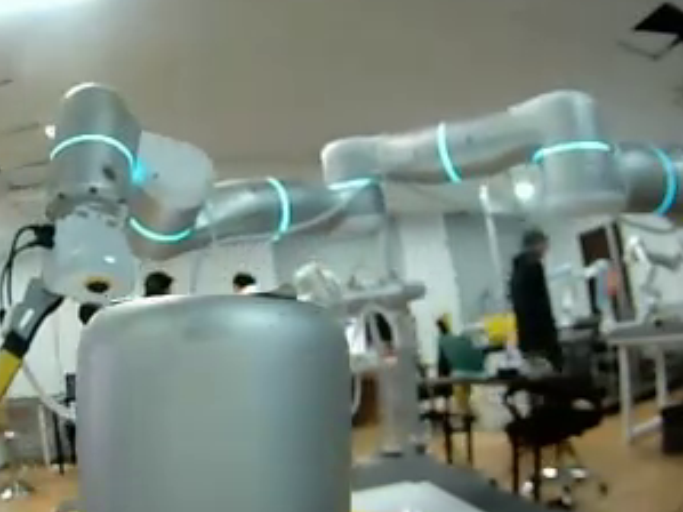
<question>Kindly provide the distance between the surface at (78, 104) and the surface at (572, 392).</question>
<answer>From the surface at (78, 104) to the surface at (572, 392) it is 257.1 cm.</answer>
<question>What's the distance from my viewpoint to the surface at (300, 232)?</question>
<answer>The distance between the lens and the surface at (300, 232) is 76.9 cm.</answer>
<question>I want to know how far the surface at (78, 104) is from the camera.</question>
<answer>From the lens, the surface at (78, 104) is about 49.6 cm away.</answer>
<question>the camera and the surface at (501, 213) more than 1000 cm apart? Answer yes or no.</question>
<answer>No</answer>
